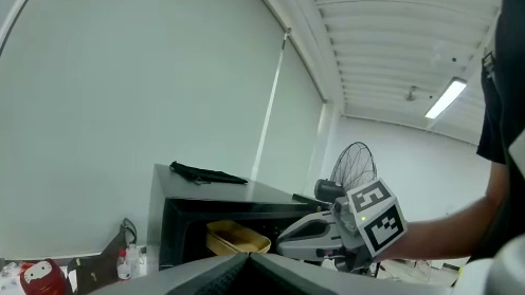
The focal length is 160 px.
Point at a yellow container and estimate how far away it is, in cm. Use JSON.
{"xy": [235, 240], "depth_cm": 45.7}
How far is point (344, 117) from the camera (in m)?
3.482
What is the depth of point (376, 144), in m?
3.039
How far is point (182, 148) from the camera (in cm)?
92.2
